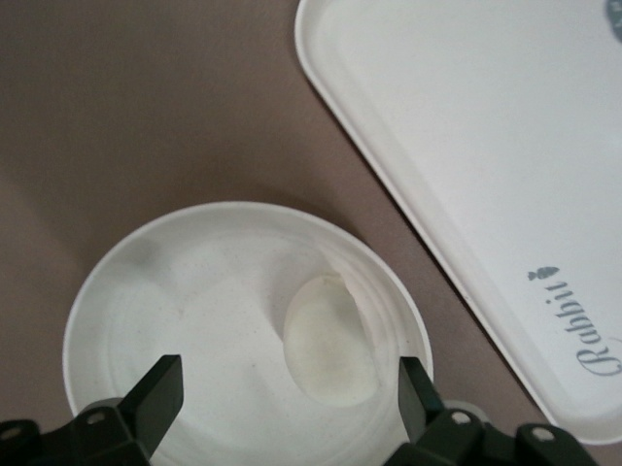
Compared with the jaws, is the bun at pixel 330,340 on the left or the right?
Right

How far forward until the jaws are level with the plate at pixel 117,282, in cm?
Around 3.9 cm

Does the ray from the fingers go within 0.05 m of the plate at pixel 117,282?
No

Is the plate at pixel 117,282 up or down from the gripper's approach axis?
Up

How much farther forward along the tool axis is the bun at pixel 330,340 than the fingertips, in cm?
Around 1.7 cm

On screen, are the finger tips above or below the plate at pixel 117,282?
Below

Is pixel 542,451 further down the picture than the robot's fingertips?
Yes

